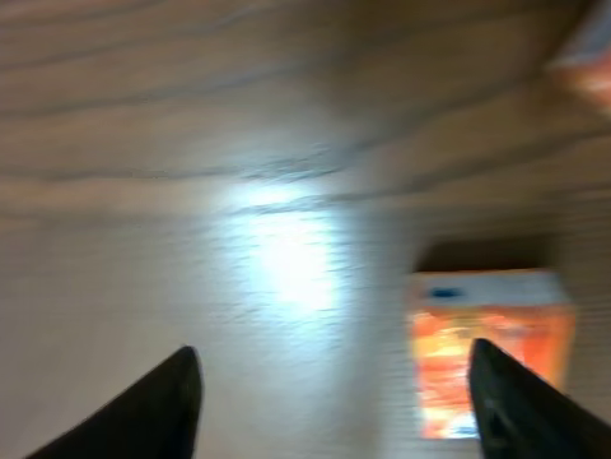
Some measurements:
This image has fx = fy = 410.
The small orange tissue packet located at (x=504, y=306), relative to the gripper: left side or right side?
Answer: right
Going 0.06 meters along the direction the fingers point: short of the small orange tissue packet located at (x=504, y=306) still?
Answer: No.
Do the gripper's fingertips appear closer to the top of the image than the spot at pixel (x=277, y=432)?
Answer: Yes.
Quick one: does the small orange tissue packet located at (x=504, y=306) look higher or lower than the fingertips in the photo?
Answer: Higher.
